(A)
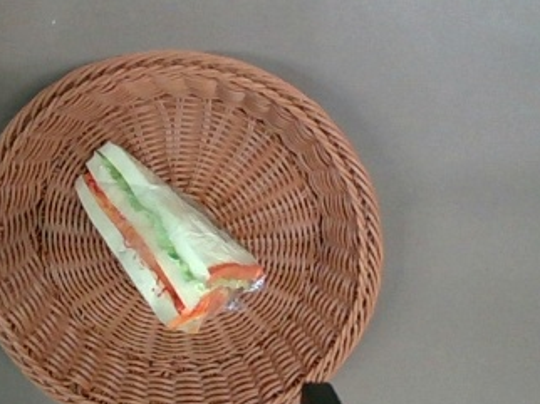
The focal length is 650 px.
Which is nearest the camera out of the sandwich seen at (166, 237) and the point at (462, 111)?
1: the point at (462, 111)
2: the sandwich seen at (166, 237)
2
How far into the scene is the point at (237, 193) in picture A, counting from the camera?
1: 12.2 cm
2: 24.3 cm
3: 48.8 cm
3
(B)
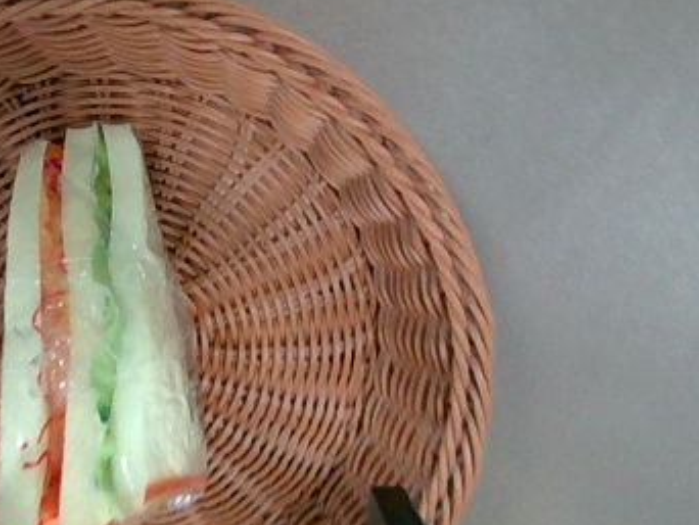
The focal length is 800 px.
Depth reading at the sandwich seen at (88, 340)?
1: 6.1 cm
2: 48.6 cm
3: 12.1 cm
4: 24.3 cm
4
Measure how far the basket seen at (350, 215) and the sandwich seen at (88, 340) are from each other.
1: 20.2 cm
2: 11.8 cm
2
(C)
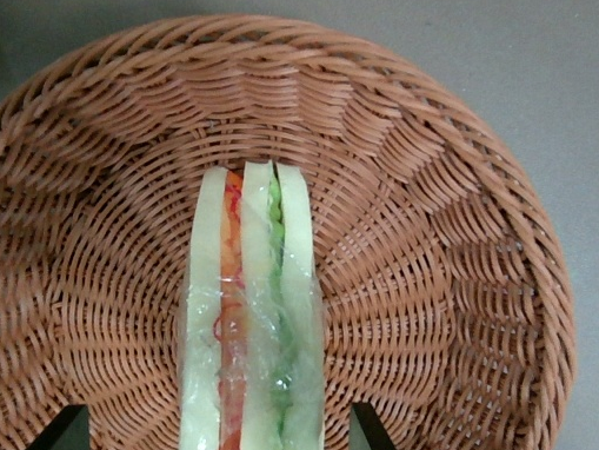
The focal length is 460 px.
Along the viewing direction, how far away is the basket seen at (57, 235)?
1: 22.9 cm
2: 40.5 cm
1
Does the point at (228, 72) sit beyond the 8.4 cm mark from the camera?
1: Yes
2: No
1
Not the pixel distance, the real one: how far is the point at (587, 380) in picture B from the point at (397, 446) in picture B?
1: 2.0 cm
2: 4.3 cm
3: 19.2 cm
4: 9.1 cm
4
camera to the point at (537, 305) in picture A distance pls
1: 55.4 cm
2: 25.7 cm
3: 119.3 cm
1
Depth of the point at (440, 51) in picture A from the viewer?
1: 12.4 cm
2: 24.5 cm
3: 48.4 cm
3
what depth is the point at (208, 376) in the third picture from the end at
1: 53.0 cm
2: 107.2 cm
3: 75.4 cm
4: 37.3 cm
1
